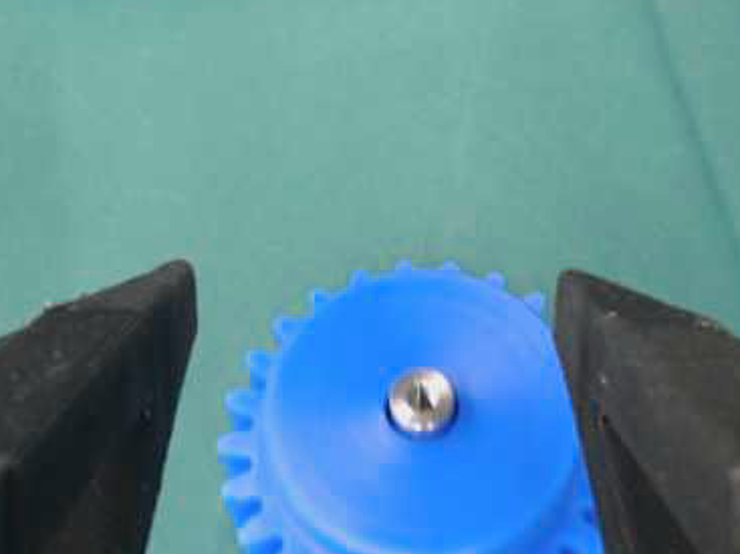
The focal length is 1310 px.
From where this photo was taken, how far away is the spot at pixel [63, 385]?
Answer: 114 mm
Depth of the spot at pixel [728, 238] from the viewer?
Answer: 306 mm
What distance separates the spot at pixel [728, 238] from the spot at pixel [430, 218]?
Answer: 70 mm
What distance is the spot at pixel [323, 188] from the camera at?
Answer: 319 mm
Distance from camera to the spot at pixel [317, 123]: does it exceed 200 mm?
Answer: Yes
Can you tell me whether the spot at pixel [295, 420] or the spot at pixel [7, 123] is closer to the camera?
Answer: The spot at pixel [295, 420]
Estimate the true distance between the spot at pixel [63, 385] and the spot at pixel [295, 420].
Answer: 129 mm
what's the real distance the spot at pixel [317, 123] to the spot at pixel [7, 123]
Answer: 79 mm
